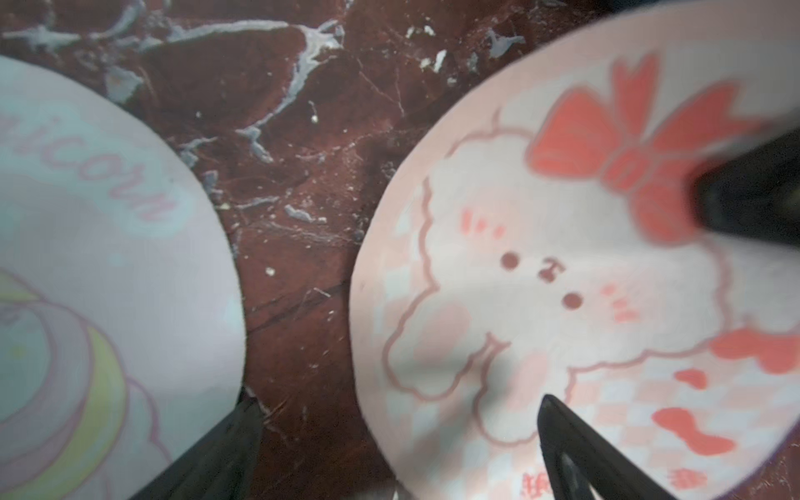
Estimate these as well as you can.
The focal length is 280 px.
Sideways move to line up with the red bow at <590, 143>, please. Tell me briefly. Best guess: 5.4 cm right.
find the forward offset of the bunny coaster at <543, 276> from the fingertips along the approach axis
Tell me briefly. About 2.1 cm.
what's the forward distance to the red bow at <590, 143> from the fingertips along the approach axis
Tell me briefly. 2.1 cm along the approach axis.
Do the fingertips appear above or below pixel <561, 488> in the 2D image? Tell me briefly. In the 2D image, the fingertips are above pixel <561, 488>.
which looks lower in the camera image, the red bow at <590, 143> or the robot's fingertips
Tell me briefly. The robot's fingertips are lower in the camera image.
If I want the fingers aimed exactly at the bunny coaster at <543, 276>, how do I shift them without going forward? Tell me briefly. Move the gripper 5.0 cm right and 3.5 cm up.
